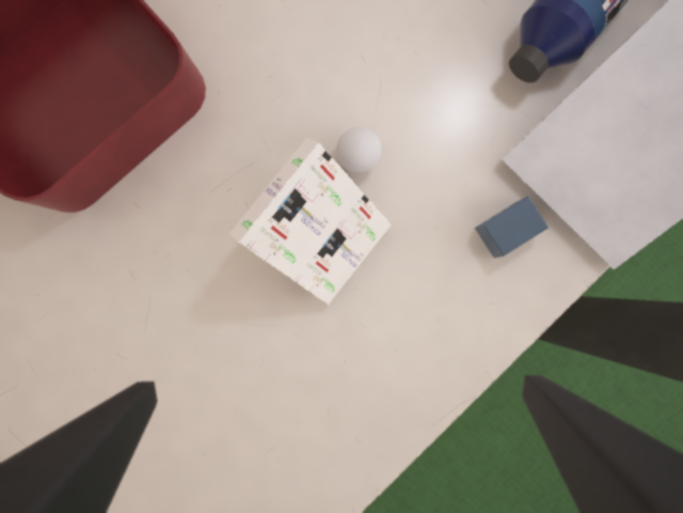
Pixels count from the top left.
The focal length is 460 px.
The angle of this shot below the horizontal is 87 deg.
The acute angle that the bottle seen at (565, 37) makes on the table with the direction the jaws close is 49 deg.
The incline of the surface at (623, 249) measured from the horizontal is 25 deg.
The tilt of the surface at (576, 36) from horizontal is 47 deg.
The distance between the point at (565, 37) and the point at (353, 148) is 8 in.
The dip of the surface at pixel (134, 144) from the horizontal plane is 90 deg.
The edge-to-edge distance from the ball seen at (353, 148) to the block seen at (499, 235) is 4 in.
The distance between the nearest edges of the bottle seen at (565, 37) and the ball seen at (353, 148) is 5 in.
